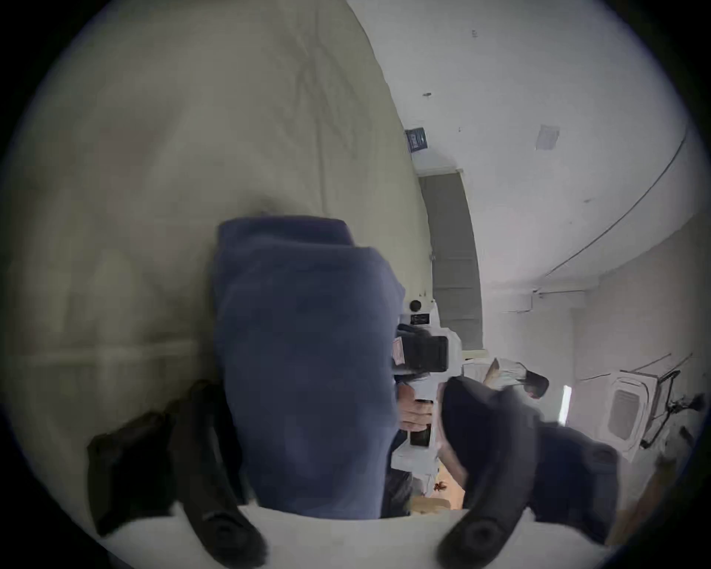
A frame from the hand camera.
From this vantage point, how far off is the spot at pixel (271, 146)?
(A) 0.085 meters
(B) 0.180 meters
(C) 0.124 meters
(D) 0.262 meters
A

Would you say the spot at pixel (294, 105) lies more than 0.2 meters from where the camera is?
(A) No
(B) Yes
A

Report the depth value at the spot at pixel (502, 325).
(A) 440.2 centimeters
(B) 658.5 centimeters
A

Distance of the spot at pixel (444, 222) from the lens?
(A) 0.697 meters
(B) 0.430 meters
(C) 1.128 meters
C

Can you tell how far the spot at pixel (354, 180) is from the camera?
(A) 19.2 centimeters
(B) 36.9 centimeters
A

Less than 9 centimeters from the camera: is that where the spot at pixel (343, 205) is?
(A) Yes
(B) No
B

